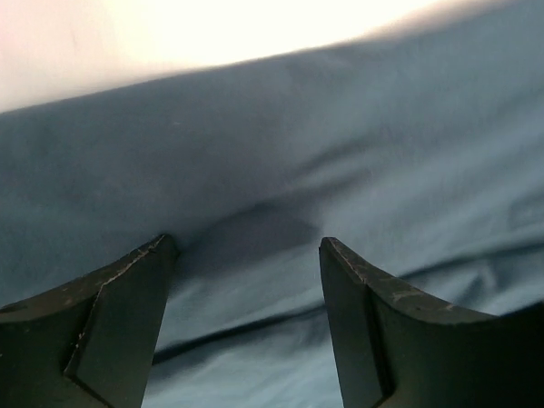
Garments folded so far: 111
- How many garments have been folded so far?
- 111 garments
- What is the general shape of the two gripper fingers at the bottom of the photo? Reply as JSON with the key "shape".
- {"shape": "tapered"}
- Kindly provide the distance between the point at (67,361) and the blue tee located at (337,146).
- About 118 mm apart.
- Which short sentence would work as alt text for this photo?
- A robot gripper's two black fingers are over a creased, dark blue-grey cloth.
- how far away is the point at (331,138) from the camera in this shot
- Around 146 mm.
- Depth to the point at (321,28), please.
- It's about 129 mm away.
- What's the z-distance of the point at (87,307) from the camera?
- Looks like 77 mm.
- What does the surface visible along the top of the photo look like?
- Pale, plain and blurry
